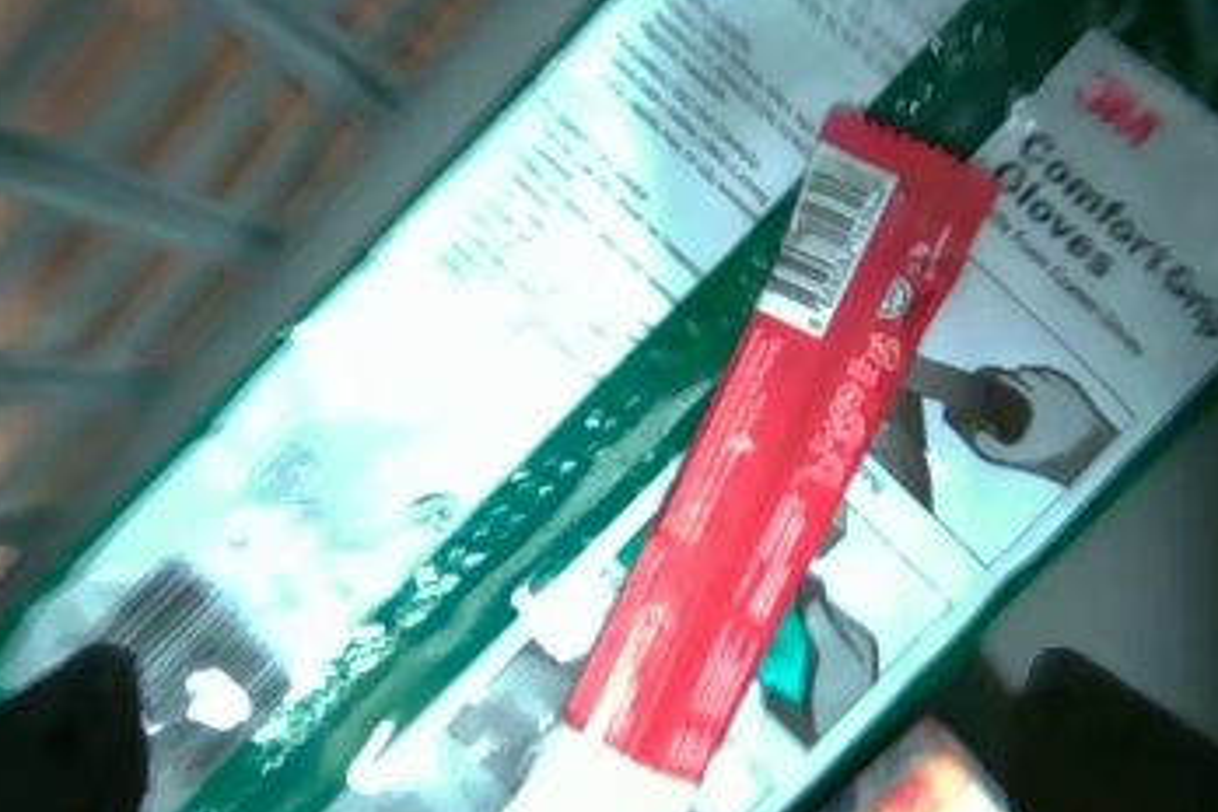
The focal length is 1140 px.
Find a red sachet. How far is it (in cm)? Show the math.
Pixel: (890, 208)
Opposite edges: (670, 495), (807, 559)
Size in pixels = sqrt((807 - 670)**2 + (559 - 495)**2) = 151 px
Physical size ~ 2.7 cm
Distance = focal length * physical size / size in pixels = 1140 * 2.7 / 151 = 20.4 cm
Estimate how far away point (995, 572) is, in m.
0.210
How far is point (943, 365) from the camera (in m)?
0.208
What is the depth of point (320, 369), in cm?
22.7
